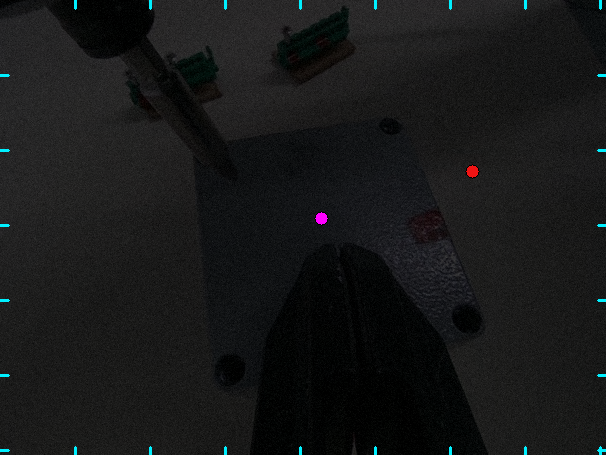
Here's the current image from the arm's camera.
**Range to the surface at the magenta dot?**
I'd estimate 4.4 inches.

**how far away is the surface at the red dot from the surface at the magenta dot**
About 4.4 inches.

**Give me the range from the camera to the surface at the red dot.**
7.3 inches or so.

